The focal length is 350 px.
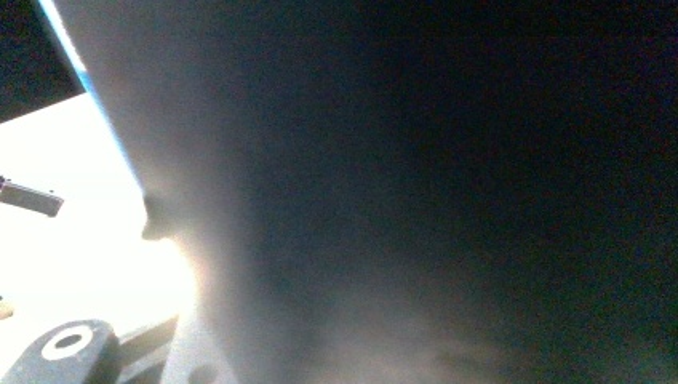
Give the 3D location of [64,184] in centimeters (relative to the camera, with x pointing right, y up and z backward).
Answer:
(-25.6, 0.6, -32.3)

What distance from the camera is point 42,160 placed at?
1.154ft

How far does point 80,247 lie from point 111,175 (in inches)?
3.56

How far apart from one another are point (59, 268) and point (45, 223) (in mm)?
60

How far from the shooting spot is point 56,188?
0.319 m

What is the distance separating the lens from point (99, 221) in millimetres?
288

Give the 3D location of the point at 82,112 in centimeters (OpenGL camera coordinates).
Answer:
(-31.6, 9.7, -42.6)

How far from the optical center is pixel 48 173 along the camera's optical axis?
1.100ft

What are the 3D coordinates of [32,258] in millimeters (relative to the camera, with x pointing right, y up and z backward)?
(-231, -50, -260)

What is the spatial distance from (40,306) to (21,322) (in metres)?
0.012

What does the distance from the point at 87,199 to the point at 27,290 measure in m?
0.092

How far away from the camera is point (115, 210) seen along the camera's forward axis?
0.297 meters

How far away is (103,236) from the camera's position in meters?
0.276

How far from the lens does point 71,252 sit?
0.866 ft

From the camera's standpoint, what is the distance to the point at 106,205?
0.302 m

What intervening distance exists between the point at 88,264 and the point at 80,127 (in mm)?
225

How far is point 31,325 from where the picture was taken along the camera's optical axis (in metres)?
0.220
